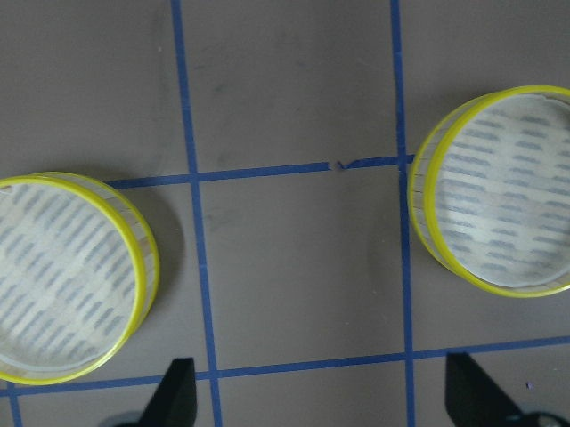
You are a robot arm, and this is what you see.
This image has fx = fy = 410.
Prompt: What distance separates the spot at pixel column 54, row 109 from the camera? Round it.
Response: 18 inches

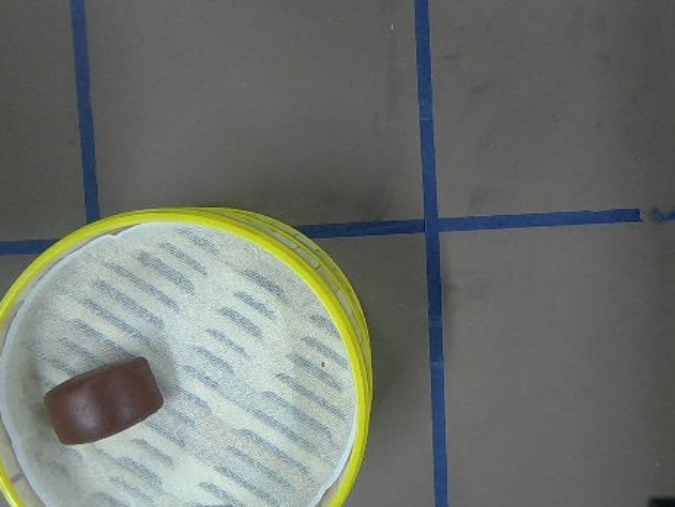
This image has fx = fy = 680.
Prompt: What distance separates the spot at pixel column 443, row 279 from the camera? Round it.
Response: 19 inches

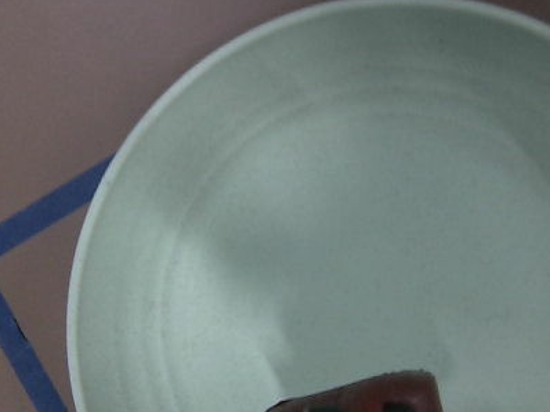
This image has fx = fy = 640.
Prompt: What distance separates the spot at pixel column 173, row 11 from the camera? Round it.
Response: 9 inches

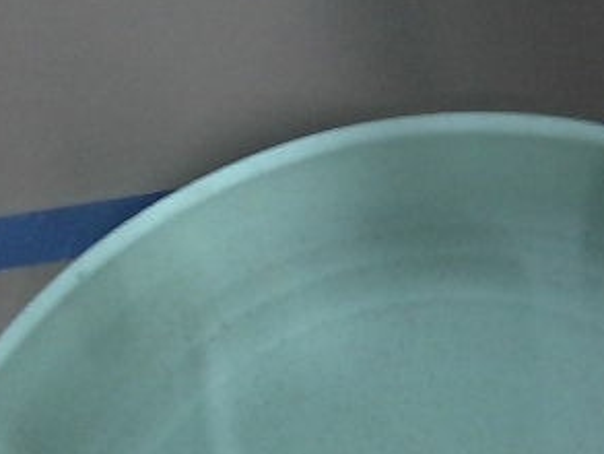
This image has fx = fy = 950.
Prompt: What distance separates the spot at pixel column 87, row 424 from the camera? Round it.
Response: 7 inches

